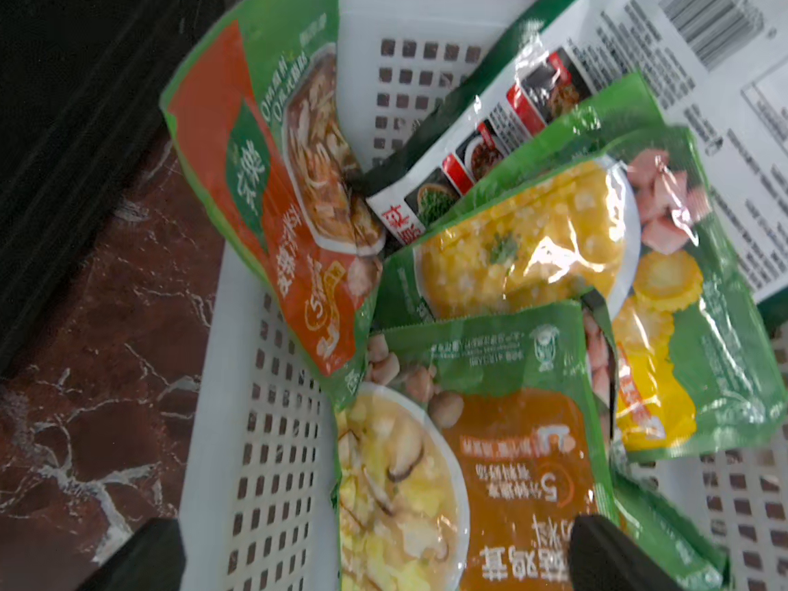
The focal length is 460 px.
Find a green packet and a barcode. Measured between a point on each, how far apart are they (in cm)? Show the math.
Green packet: at (473, 454), depth ≈ 19.0 cm
Barcode: at (710, 14), depth ≈ 17.4 cm
Difference in the image plane ≈ 18.3 cm
Depth difference = 19.0 − 17.4 = 1.6 cm
Distance = √(difference in the image plane² + depth difference²) = √(18.3² + 1.6²) = 18.4 cm
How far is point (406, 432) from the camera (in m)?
0.205
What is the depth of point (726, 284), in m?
0.178
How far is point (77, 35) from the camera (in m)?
0.207
